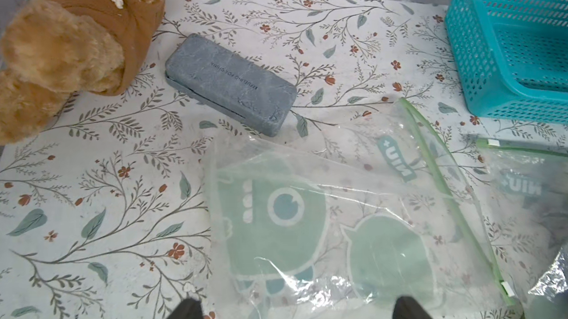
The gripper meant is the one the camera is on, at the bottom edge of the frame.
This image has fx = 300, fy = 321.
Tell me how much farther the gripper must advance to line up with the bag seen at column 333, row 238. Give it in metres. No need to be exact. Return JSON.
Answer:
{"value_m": 0.20}
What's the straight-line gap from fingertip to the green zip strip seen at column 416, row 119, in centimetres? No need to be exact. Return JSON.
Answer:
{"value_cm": 38}
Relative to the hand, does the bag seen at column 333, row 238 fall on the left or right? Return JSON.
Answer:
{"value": "right"}
